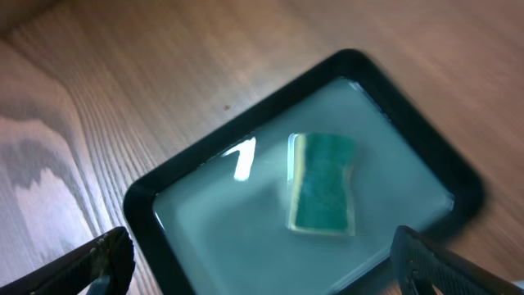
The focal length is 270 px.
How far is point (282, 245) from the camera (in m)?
0.248
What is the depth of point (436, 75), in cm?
28.5
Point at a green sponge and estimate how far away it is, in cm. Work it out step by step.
Location: (321, 152)
Opposite edges: (320, 233), (322, 134)
Size in pixels = sqrt((322 - 320)^2 + (233 - 134)^2) = 99 px
Real size: about 8.7 cm
Depth = focal length * real size / size in pixels = 270 * 8.7 / 99 = 23.7 cm
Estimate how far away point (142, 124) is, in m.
0.295
